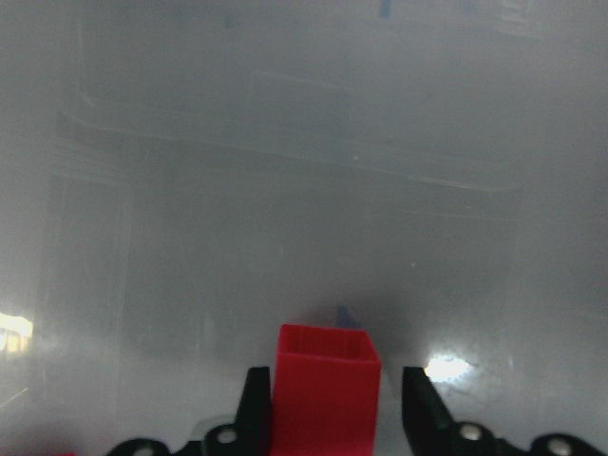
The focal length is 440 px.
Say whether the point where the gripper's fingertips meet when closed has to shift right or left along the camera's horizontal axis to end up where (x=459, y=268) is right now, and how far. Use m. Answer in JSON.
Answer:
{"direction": "right", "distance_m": 0.045}

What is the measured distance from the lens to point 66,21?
158 millimetres

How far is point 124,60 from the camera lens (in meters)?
0.159

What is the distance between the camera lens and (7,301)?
0.164 m

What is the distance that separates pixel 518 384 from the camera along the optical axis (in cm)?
17.0

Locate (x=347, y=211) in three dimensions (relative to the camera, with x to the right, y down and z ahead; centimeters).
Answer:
(1.5, -0.6, 16.4)

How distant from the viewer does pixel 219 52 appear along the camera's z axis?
159mm

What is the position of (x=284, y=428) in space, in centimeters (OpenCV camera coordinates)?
(-0.7, 5.9, 12.8)

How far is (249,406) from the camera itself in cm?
12.7

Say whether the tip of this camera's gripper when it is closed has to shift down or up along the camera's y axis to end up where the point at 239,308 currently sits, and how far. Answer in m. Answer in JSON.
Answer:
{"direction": "up", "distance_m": 0.028}

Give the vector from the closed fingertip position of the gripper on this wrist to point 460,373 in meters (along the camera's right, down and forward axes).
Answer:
(0.047, -0.002, 0.009)

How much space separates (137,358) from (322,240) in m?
0.083

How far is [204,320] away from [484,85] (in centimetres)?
13.6

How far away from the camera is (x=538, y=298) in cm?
16.8

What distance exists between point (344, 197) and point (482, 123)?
58 mm

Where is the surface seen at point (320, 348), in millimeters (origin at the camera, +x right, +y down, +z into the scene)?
(4, 39, 141)

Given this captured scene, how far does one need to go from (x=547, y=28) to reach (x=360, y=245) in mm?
105

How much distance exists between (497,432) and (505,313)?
0.156ft

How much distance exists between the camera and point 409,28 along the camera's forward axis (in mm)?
160

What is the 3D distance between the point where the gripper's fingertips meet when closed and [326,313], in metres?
0.027

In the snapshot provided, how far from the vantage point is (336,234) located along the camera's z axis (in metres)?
0.164

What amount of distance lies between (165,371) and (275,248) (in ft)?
0.207
